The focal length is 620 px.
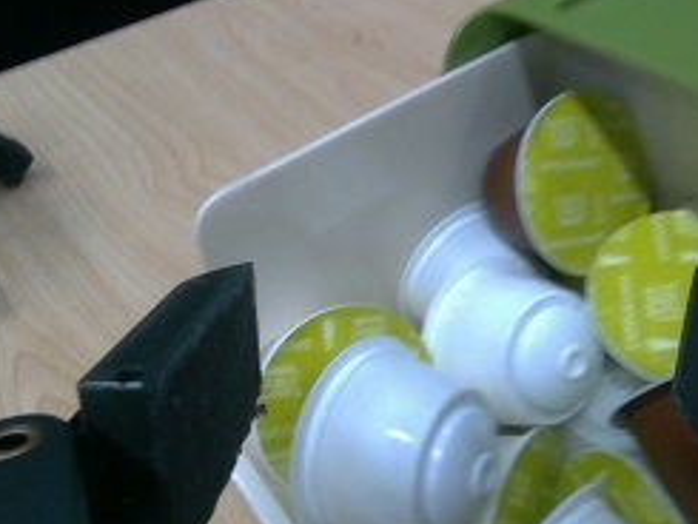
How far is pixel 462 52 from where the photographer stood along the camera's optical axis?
17.4cm

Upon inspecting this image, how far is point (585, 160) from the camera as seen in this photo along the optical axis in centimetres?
17.3

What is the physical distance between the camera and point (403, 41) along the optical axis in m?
0.43

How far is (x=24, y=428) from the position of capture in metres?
0.07

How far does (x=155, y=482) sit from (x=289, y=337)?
9.2 centimetres

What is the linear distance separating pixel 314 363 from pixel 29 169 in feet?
0.90

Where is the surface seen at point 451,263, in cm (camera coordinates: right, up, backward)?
(3.3, 0.0, -19.4)

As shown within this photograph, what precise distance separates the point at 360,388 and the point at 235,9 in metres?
0.43

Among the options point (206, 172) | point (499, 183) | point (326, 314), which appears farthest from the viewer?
point (206, 172)

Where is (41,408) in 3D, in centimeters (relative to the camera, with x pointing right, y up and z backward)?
(-11.8, -5.7, -24.8)

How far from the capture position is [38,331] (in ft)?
0.91

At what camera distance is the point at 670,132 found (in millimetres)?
175

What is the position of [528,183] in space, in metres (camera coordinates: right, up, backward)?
(0.049, 0.021, -0.166)

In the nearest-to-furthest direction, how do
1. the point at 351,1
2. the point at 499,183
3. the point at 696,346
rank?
the point at 696,346, the point at 499,183, the point at 351,1

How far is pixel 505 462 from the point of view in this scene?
0.15 meters

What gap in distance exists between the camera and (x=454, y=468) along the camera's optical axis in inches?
5.08

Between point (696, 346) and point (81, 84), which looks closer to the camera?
point (696, 346)

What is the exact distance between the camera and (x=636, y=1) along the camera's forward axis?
17.4cm

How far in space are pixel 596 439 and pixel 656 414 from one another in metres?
0.04

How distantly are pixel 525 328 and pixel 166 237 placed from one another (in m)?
0.20

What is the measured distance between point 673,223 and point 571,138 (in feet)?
0.13

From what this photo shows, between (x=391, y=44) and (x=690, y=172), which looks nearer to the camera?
(x=690, y=172)

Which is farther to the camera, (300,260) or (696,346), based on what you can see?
(300,260)
